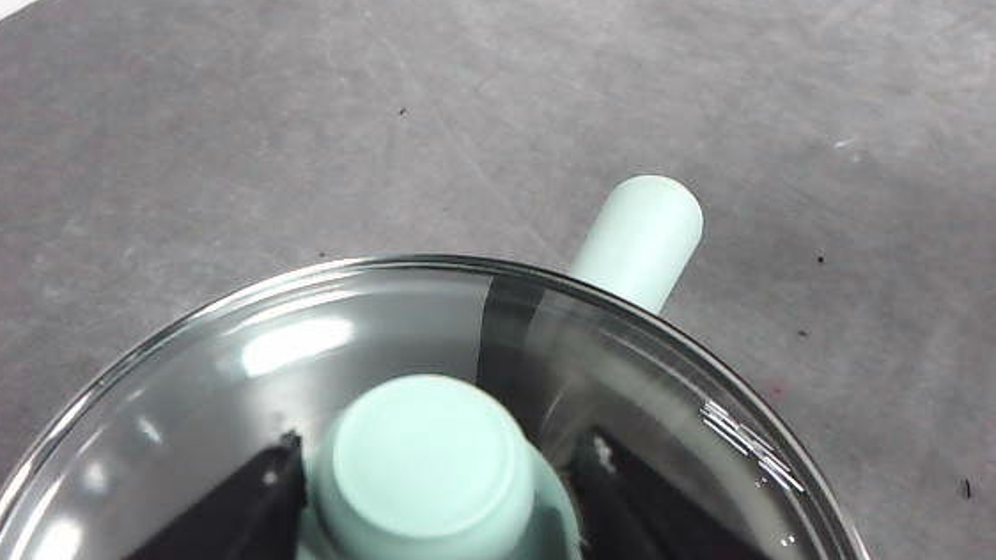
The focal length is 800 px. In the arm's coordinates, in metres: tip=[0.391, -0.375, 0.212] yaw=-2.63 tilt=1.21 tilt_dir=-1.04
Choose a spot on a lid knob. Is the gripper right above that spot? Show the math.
Lid knob: pixel (426, 461)
Going straight down, the gripper lands at: (448, 456)
Offset right in the picture ≈ -0.003 m
Offset up in the picture ≈ -0.007 m
Picture right, in the arm's axes = (cos(yaw), sin(yaw)) = (cos(-2.63), sin(-2.63)) = (-0.872, -0.490)
Picture up, in the arm's axes = (-sin(yaw), cos(yaw)) = (0.490, -0.872)
Move = offset right × picture right + offset up × picture up = -0.003 × (-0.872, -0.490) + (-0.007) × (0.490, -0.872) = (-0.001, 0.008) m
Target = tip + move = (0.391, -0.375) + (-0.001, 0.008) = (0.390, -0.367) m
Length of the move = √((-0.001)² + 0.008²) = 0.008 m
Lined up (within 0.02 m)? 0.008 < 0.02, so yes
